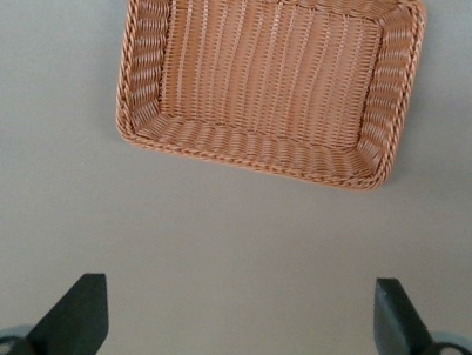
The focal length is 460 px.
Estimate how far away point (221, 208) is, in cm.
64.0
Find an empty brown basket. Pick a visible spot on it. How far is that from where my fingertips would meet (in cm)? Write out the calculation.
Where the fingertips would meet: pixel (241, 303), depth ≈ 16.4 cm
Empty brown basket: pixel (143, 67), depth ≈ 57.0 cm
Ahead = object depth − fingertip depth = 57.0 − 16.4 = 40.6 cm
Right of the fingertips ≈ -14.8 cm
Down from the fingertips ≈ -14.1 cm
Straight-line distance = √(ahead² + right² + down²) = √(40.6² + (-14.8)² + (-14.1)²) = 45.5 cm
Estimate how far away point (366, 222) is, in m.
0.638
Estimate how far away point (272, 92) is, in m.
0.603
